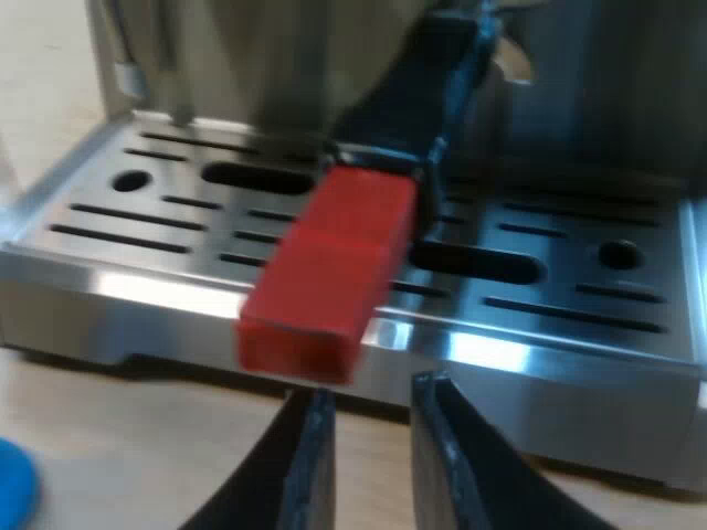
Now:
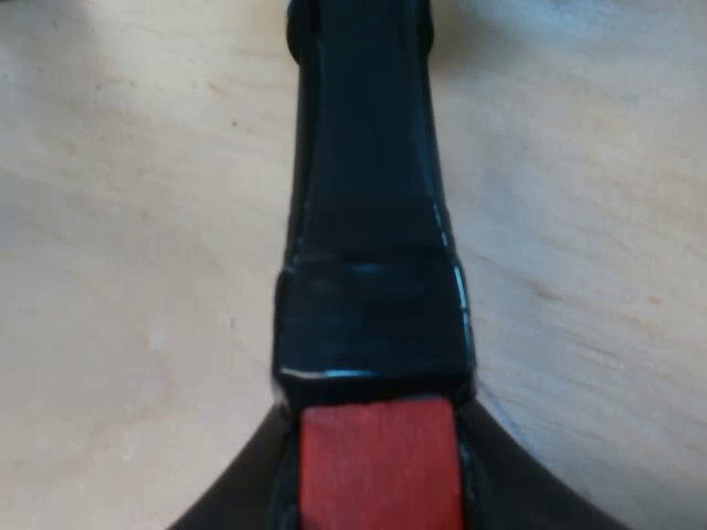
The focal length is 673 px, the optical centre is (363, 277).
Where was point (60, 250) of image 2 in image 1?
out of view
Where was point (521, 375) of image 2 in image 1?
out of view
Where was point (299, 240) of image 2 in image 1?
moved
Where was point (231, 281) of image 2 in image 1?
out of view
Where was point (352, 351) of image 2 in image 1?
moved
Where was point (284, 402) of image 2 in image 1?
on the gripper
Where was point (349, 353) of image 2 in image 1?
moved
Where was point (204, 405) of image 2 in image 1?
out of view
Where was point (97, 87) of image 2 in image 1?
out of view
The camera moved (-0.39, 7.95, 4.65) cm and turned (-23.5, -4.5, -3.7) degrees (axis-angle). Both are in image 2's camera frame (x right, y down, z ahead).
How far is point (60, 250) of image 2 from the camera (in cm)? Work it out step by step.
In image 1: out of view, so can't triangulate
Estimated depth ≈ 18.8 cm
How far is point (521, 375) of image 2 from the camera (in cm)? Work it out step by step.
In image 1: out of view, so can't triangulate
Estimated depth ≈ 16.8 cm
